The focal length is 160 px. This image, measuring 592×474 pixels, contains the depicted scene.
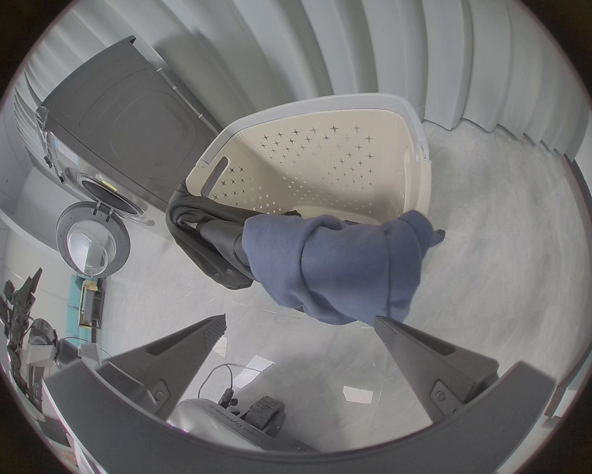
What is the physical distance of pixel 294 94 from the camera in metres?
0.541

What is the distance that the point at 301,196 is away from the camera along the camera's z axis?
511 mm

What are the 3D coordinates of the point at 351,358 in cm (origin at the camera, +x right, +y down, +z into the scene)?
(13.9, 31.4, 33.7)

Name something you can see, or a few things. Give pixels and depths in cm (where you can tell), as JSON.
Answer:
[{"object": "cable", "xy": [228, 396]}, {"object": "blue garment", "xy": [333, 265], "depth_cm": 9.8}]

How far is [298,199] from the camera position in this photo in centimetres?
53.4

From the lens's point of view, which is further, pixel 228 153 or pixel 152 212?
pixel 152 212

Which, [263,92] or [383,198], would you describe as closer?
[383,198]

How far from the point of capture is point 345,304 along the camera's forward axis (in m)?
0.107

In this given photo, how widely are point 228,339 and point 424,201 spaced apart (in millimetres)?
644

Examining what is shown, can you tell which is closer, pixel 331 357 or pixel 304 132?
pixel 304 132

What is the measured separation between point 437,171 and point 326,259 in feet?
2.087

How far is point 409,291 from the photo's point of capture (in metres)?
0.087

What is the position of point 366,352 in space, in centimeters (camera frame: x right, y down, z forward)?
(17.5, 29.3, 33.0)

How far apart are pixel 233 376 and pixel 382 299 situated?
0.620m

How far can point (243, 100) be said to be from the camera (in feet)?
1.837

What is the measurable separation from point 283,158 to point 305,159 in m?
0.061

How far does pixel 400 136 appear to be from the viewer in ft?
0.586

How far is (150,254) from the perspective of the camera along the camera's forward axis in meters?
0.984
